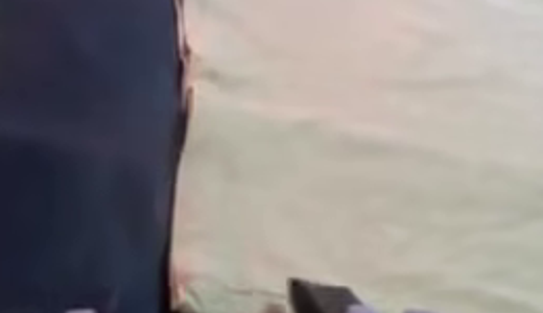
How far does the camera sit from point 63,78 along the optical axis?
0.326 metres

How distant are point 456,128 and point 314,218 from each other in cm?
13.5

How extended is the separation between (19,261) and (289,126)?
0.156 m

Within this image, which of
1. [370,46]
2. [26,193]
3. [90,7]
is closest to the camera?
[26,193]

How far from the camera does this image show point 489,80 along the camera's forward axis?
455mm

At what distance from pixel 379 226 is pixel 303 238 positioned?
38 millimetres

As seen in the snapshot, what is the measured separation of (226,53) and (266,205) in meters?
0.127

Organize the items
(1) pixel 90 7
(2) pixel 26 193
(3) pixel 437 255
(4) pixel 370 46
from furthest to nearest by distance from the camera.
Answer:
1. (4) pixel 370 46
2. (1) pixel 90 7
3. (3) pixel 437 255
4. (2) pixel 26 193

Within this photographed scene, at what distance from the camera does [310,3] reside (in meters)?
0.478

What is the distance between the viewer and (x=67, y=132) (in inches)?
11.58

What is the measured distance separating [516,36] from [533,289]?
0.945 ft

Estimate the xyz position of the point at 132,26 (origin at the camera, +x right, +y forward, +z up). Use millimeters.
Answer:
(-81, 387, 75)

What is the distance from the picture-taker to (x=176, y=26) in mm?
402

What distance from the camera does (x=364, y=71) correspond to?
1.370 ft

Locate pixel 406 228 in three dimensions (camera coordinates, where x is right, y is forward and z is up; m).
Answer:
(0.057, 0.305, -0.031)

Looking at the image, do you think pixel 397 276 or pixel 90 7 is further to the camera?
pixel 90 7

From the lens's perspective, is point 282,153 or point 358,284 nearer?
point 358,284

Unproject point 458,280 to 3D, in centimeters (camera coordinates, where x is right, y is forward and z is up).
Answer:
(7.3, 28.6, -4.9)

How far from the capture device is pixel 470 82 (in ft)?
1.457

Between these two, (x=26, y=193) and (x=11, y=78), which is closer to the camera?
(x=26, y=193)

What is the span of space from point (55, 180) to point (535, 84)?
33.3 centimetres

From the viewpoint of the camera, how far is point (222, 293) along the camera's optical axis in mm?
244

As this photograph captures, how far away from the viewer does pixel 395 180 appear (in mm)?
333
